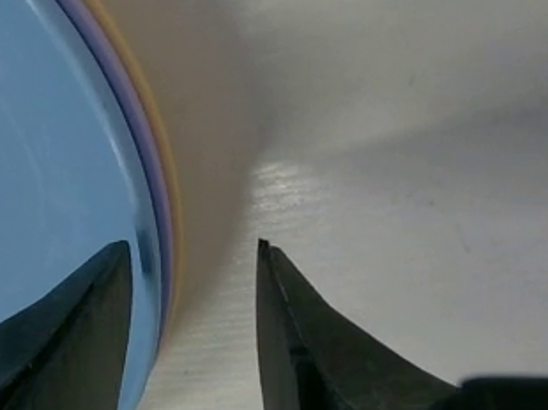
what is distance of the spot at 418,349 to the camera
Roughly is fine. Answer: Approx. 21 cm
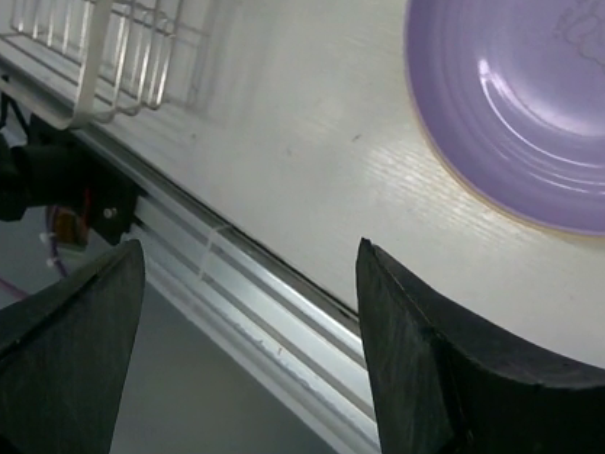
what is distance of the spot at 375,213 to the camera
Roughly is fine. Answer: Approx. 38 cm
